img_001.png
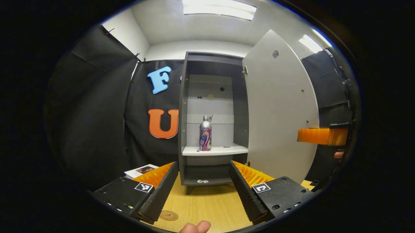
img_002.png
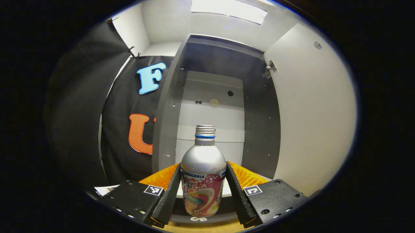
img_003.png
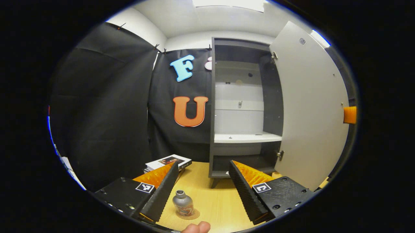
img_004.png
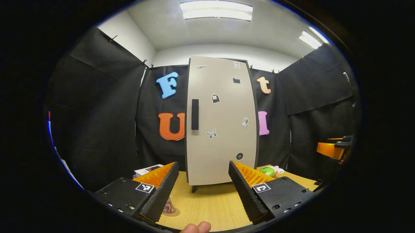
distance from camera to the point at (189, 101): 17.1 inches
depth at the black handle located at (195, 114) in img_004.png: 16.6 inches
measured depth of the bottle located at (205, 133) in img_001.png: 19.3 inches
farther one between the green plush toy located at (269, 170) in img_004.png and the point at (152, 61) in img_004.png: the point at (152, 61) in img_004.png
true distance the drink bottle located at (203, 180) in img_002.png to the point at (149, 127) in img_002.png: 24.6 inches
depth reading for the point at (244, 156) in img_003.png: 24.6 inches
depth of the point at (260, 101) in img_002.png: 15.7 inches
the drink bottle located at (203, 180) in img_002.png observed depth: 3.6 inches
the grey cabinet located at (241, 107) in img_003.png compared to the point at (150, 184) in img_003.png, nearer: the point at (150, 184) in img_003.png
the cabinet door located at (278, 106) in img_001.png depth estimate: 11.7 inches
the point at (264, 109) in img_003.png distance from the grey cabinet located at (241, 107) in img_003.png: 6.6 inches
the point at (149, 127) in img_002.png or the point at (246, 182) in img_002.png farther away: the point at (149, 127) in img_002.png
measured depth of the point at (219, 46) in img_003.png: 17.8 inches
